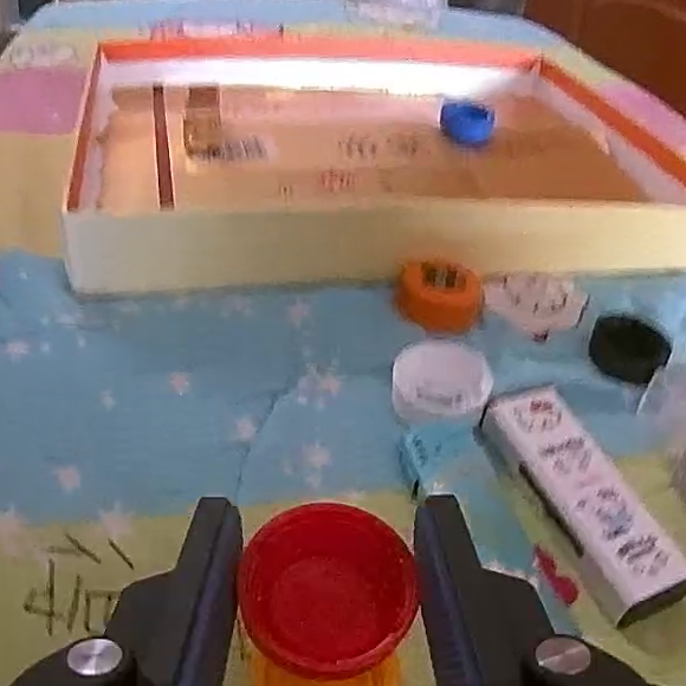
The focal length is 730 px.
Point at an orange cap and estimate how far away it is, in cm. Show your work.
Location: (440, 295)
Endpoints: (393, 285), (482, 307)
Size in the image = √((482 − 393)² + (307 − 285)²) = 92 px
Actual size ≈ 3.3 cm
Depth = focal length × actual size / size in the image = 730 × 3.3 / 92 = 26.2 cm
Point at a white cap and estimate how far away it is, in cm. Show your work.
Location: (440, 386)
Endpoints: (391, 377), (492, 383)
Size in the image = √((492 − 391)² + (383 − 377)²) = 101 px
Actual size ≈ 3.1 cm
Depth = focal length × actual size / size in the image = 730 × 3.1 / 101 = 22.4 cm
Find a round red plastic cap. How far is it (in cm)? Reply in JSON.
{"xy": [328, 593], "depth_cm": 11.4}
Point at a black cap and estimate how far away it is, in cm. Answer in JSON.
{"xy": [629, 348], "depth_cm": 24.2}
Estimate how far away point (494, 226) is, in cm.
27.2
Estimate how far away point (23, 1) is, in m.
1.626
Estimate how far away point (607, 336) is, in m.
0.245
